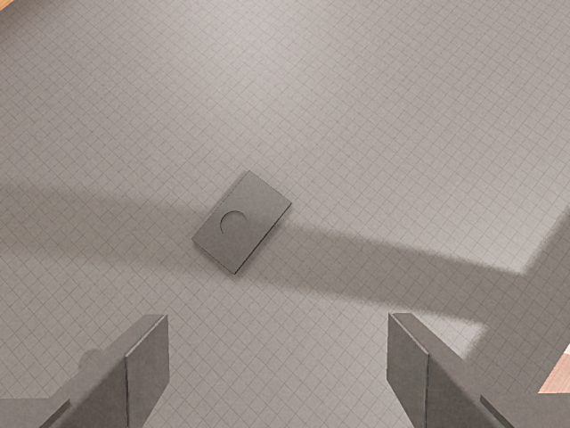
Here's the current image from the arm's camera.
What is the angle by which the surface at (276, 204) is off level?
0°.
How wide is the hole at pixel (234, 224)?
1.4 inches.
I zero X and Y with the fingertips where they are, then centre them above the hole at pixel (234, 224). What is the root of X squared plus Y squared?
4.2 inches.
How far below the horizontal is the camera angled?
78°.
